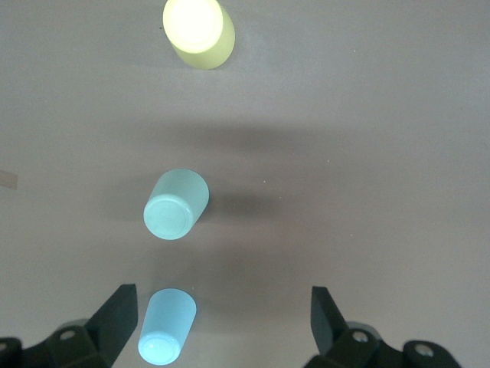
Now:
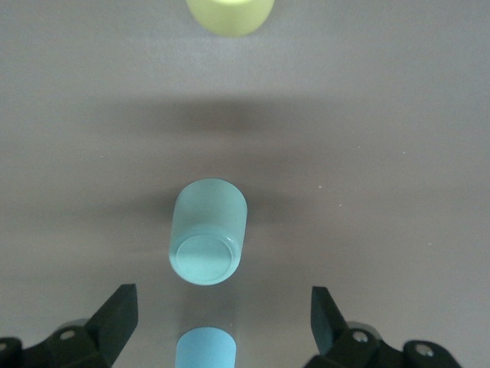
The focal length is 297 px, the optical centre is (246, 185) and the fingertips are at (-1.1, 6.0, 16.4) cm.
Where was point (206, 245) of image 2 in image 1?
[169, 208]
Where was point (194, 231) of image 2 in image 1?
[162, 198]
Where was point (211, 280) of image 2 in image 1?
[171, 235]
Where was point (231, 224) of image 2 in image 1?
[191, 199]
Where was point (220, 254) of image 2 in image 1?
[178, 217]
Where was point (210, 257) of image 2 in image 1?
[171, 218]
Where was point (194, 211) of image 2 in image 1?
[166, 187]
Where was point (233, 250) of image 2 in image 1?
[188, 217]
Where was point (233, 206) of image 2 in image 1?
[196, 188]
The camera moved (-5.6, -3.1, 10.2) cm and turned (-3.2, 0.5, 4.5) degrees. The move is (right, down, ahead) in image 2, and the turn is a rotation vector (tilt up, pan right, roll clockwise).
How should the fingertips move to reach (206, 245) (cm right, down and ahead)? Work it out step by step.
Match in image 1: (169, 208)
Lens distortion: small
Corrected for the turn = (169, 208) rotated by (3.2, -0.5, -4.5) degrees = (168, 197)
Disparity in y = 197 - 245 = -48 px
Pixels from centre = 197 - 185 = 12 px
Depth = (focal length × move down - pixels from centre × move ahead) / disparity = (297 × (-3.1) - 12 × 10.2) / (-48) = (-920.7 - 122.4) / (-48) = -1043.1 / (-48) = 21.7 cm
Right of the camera = (x - centre x) × depth / focal length = (206 - 246) × 21.7 / 297 = -2.9 cm
Down from the camera = (y - centre y) × depth / focal length = (245 - 185) × 21.7 / 297 = 4.4 cm
From the fingertips = (right, down, depth) - fingertips = (-2.9, 4.4, 21.7) - (-1.1, 6.0, 16.4) = (-1.8, -1.6, 5.3) cm
If I closed now, would that point be between the fingertips? no
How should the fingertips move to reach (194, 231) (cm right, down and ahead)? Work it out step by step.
Match in image 1: (162, 198)
Lens distortion: small
Corrected for the turn = (162, 198) rotated by (3.2, -0.5, -4.5) degrees = (160, 188)
Disparity in y = 188 - 231 = -43 px
Pixels from centre = 188 - 185 = 3 px
Depth = (focal length × move down - pixels from centre × move ahead) / disparity = (297 × (-3.1) - 3 × 10.2) / (-43) = (-920.7 - 30.6) / (-43) = -951.3 / (-43) = 22.1 cm
Right of the camera = (x - centre x) × depth / focal length = (194 - 246) × 22.1 / 297 = -3.9 cm
Down from the camera = (y - centre y) × depth / focal length = (231 - 185) × 22.1 / 297 = 3.4 cm
From the fingertips = (right, down, depth) - fingertips = (-3.9, 3.4, 22.1) - (-1.1, 6.0, 16.4) = (-2.8, -2.6, 5.7) cm
If I closed now, would that point be between the fingertips? no
